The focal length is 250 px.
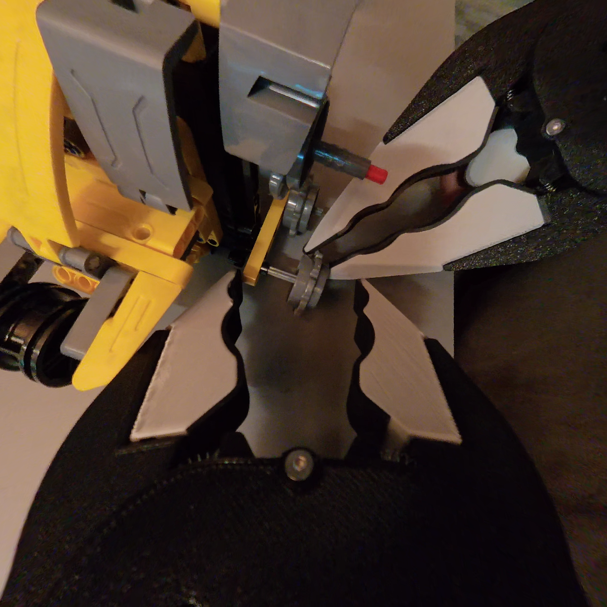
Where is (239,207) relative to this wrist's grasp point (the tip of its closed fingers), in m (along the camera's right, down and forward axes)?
(-0.030, -0.031, -0.034)

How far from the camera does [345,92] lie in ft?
0.732

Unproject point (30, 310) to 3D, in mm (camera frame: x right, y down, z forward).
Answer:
(-82, 2, 76)

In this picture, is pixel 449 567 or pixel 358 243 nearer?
pixel 449 567

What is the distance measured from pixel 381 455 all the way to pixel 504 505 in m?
0.025

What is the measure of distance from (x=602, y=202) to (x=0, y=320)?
21.0cm

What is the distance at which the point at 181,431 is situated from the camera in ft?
0.201

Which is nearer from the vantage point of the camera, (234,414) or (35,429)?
(234,414)

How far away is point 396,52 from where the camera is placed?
0.814 ft

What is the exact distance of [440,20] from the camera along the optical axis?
0.273 metres

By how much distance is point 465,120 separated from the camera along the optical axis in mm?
106

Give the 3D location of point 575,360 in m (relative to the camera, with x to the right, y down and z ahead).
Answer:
(0.153, 0.032, 0.143)

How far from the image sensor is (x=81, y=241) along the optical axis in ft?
0.254

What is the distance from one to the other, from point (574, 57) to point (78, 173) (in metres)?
0.174

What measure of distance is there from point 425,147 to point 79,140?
0.127 m

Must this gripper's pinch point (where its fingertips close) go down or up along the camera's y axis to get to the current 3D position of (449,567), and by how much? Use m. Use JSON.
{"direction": "down", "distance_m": 0.056}

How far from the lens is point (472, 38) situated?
99 mm

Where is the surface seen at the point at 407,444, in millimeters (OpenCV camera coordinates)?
(25, 34, 62)

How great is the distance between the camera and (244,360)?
15.0cm

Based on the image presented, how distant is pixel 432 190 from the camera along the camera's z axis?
0.681ft

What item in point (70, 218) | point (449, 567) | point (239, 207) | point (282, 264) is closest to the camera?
point (449, 567)

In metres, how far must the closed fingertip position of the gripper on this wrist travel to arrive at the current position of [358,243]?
0.058

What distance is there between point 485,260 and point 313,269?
0.079 metres

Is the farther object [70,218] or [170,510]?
[70,218]

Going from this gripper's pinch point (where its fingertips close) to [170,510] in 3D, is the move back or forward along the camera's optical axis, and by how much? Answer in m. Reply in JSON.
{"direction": "back", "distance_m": 0.107}

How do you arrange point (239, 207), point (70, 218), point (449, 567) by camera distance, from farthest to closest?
point (239, 207) > point (70, 218) > point (449, 567)

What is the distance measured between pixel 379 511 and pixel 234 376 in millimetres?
48
